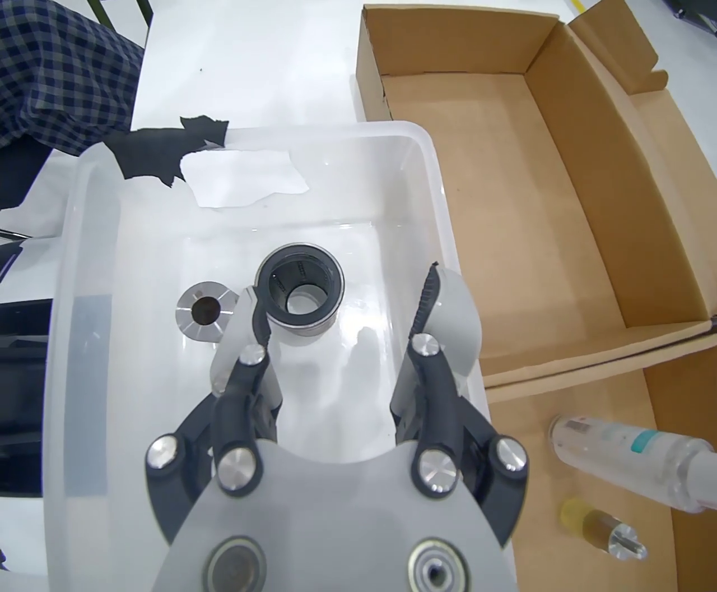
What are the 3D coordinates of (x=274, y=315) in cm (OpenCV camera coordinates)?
(-4.1, 1.7, 14.8)

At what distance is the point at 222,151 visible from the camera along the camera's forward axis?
0.490 ft

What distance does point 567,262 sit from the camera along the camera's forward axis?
24.3cm

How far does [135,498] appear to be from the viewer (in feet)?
0.593

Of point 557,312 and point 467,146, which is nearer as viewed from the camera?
point 557,312

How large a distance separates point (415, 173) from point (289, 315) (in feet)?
0.369

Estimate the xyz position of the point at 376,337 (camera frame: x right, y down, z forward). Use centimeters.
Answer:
(2.2, 4.3, 22.0)

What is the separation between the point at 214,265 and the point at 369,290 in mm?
132

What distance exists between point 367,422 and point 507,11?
0.400 m

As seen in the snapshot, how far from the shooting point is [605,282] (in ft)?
0.786

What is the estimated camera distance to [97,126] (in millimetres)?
391

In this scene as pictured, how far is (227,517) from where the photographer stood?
0.164 feet

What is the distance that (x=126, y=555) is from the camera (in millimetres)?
171

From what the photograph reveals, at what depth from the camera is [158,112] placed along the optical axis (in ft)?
0.861

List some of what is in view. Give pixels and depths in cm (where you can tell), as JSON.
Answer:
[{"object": "silver collar", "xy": [204, 316], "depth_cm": 17.2}, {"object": "clear bin", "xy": [434, 163]}, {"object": "black bushing", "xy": [299, 292], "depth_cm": 21.5}]

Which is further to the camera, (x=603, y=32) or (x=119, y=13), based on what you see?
(x=119, y=13)

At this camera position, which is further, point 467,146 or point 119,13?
point 119,13

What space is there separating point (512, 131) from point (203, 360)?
1.226 ft
